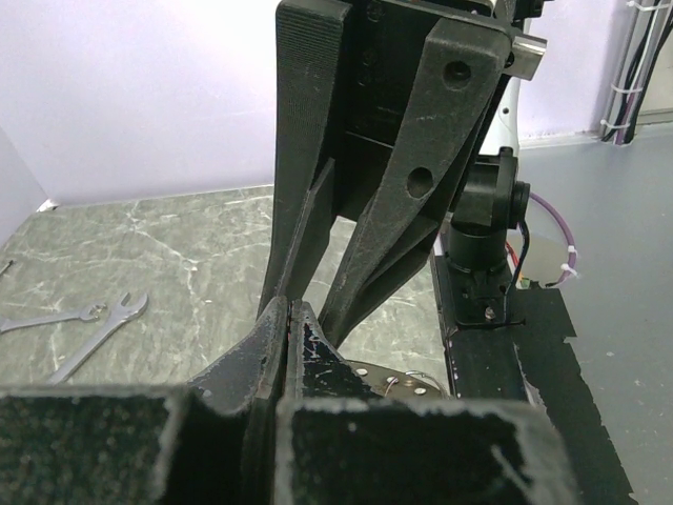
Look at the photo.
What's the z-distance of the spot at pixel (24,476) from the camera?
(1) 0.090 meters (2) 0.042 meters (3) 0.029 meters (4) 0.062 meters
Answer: 3
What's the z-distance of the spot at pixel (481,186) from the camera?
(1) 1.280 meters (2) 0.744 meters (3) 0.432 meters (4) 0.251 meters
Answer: 3
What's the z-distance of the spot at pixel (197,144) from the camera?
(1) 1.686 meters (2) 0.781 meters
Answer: 2
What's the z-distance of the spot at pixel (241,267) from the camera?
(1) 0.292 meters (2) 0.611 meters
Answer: 2
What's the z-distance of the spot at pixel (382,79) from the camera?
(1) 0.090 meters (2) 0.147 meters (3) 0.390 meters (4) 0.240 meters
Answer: 2
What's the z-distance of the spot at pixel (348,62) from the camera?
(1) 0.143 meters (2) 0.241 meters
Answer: 1
